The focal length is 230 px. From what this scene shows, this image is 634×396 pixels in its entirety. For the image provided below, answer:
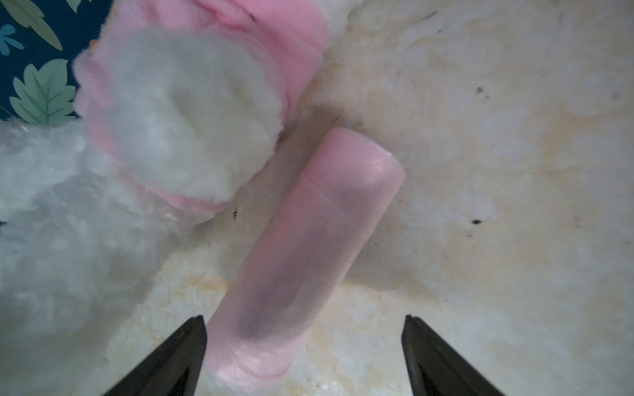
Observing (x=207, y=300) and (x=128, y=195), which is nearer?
(x=128, y=195)

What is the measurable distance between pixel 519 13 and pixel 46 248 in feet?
0.913

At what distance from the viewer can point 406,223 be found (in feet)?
0.494

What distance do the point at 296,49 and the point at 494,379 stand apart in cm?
20.7

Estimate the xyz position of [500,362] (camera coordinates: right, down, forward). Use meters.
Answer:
(0.103, 0.087, 0.130)

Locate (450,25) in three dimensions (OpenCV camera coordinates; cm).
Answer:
(9.1, -11.0, 15.9)

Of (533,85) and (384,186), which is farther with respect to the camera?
(533,85)

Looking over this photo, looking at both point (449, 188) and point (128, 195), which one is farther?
point (449, 188)

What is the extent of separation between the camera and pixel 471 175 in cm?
14.5

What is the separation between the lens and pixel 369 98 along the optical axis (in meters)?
0.167

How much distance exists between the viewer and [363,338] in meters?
0.148

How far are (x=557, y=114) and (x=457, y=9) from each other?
0.089 metres

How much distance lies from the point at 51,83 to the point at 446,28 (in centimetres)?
40.5

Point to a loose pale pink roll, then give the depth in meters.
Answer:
[303,249], 0.120 meters

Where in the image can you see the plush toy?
(177,130)

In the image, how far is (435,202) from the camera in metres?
0.148

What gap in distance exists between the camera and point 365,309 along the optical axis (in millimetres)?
150

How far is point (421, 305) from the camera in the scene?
14.3 centimetres

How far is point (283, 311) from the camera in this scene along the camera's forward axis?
0.389ft
